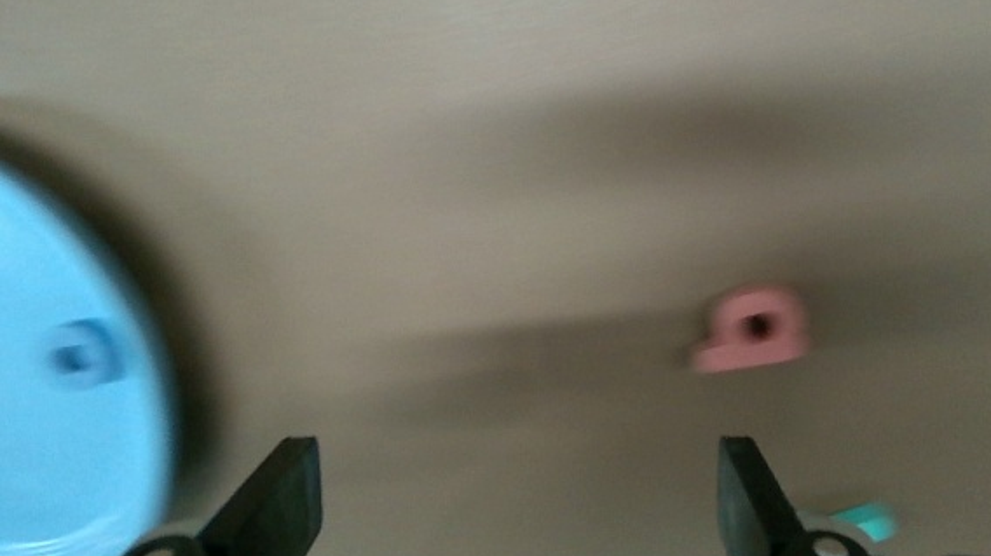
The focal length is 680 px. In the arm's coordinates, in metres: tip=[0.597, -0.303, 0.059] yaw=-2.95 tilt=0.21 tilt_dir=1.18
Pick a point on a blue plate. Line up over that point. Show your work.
Blue plate: pixel (61, 459)
Spot straight below the gripper: (556, 328)
Offset right in the image ~ -0.187 m
Offset up in the image ~ -0.054 m
Image right, in the arm's axes = (cos(yaw), sin(yaw)) = (cos(-2.95), sin(-2.95)) = (-0.982, -0.190)
Image up, in the arm's axes = (-sin(yaw), cos(yaw)) = (0.190, -0.982)
Move = offset right * image right + offset up * image up = -0.187 * (-0.982, -0.190) + (-0.054) * (0.190, -0.982) = (0.173, 0.089) m
New position = tip + move = (0.597, -0.303) + (0.173, 0.089) = (0.770, -0.214) m
Length of the move = sqrt(0.173**2 + 0.089**2) = 0.195 m
Lined up to begin with (within 0.02 m)? 0.195 >= 0.02, so no
